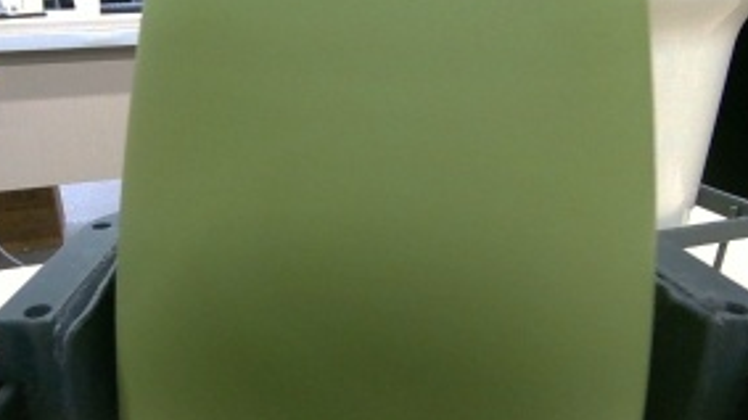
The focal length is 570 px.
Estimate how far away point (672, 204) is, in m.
0.227
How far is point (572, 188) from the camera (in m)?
0.058
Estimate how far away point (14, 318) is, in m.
0.067
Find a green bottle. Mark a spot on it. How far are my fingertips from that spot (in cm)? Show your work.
Where the fingertips would meet: pixel (364, 231), depth ≈ 11.2 cm
Green bottle: pixel (387, 273), depth ≈ 5.9 cm
Forward = object depth - fingertip depth = 5.9 - 11.2 = -5.3 cm
Right of the fingertips ≈ -0.3 cm
Down from the fingertips ≈ 0.1 cm
Total distance = sqrt(forward^2 + right^2 + down^2) = sqrt((-5.3)^2 + (-0.3)^2 + 0.1^2) = 5.3 cm
